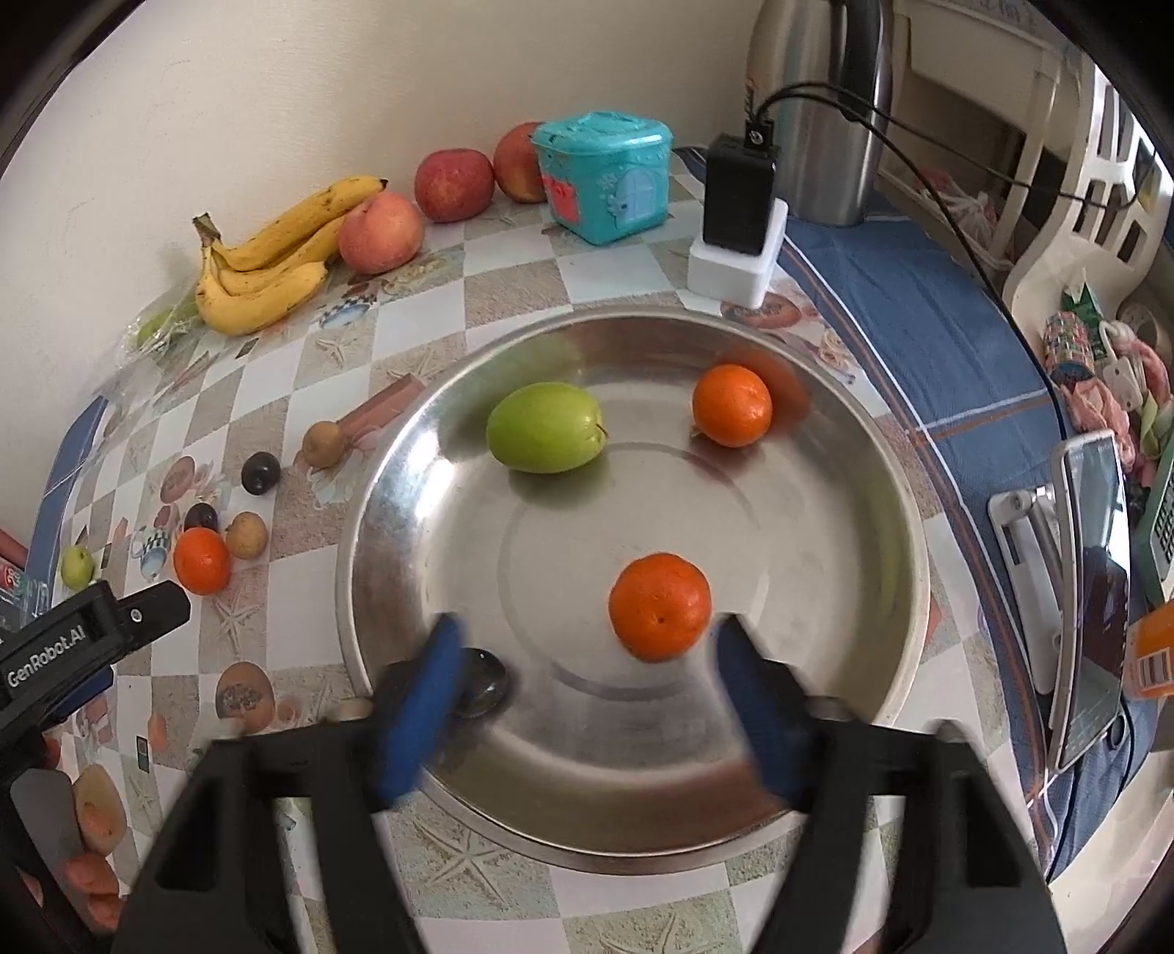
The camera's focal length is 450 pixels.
If the robot collected items in top-down order as shown in the photo, which of the green fruit seen at (548, 428) or the orange seen at (658, 604) would be collected later?
=> The orange
A caption banner slides in from one edge of the photo. From which edge, top or bottom, must it come to cover the orange seen at (658, 604) before the green fruit seen at (548, 428)?
=> Bottom
